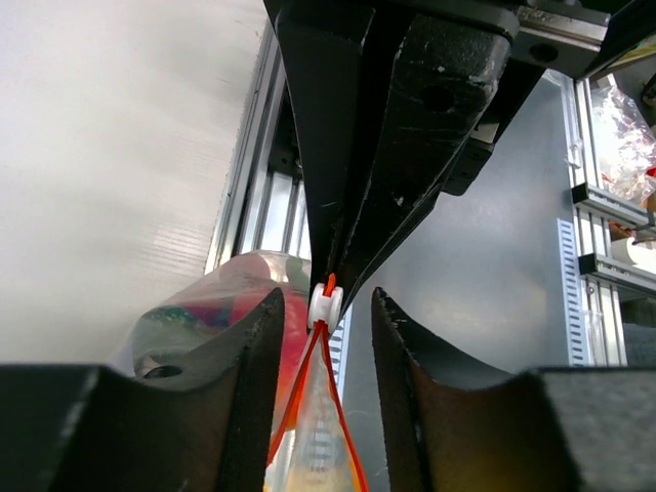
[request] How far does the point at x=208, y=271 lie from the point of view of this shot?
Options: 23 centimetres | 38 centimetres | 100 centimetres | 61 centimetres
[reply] 38 centimetres
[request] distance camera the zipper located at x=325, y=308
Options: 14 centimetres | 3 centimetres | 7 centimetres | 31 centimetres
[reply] 14 centimetres
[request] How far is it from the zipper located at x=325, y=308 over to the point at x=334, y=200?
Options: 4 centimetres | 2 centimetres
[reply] 4 centimetres
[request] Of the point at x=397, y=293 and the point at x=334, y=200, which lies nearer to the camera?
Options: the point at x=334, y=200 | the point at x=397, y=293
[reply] the point at x=334, y=200
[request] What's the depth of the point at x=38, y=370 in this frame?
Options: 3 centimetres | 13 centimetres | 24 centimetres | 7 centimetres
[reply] 3 centimetres
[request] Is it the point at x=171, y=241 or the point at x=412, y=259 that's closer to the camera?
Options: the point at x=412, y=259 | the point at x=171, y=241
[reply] the point at x=171, y=241
